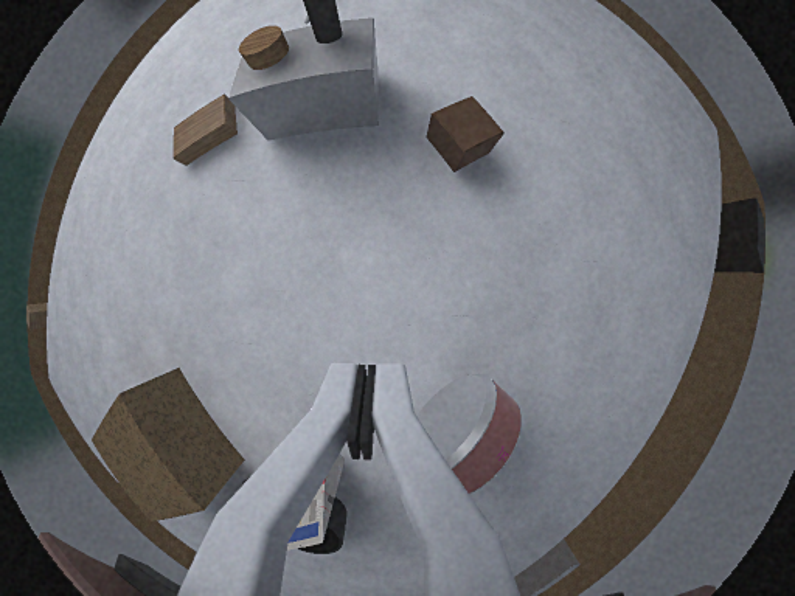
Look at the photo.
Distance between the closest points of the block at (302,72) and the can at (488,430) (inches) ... 7.9
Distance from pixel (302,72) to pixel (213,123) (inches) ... 4.5
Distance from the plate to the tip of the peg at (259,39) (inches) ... 0.7
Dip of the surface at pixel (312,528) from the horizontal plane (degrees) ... 76
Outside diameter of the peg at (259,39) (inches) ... 1.2
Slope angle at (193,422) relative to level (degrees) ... 90
